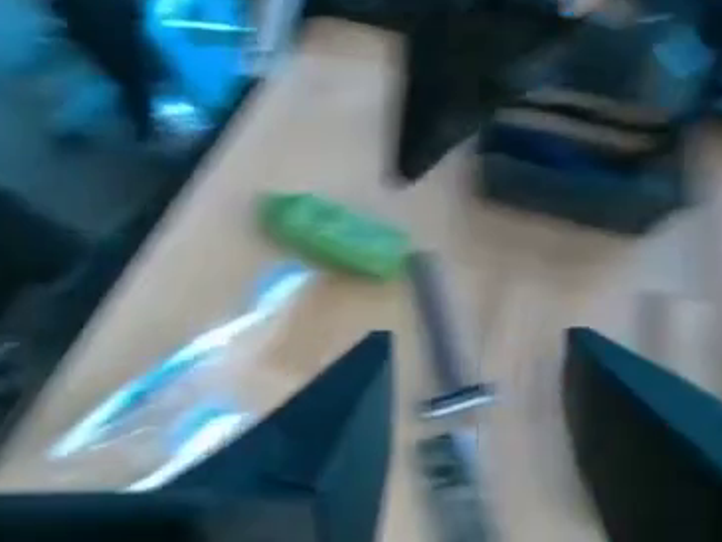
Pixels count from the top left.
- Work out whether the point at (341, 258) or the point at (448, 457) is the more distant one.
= point at (341, 258)
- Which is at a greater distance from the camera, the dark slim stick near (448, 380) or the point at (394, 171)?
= dark slim stick near (448, 380)
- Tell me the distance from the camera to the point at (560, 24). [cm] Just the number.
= 22.5
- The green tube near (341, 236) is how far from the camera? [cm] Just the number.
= 38.8
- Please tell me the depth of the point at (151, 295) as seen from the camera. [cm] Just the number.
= 38.8
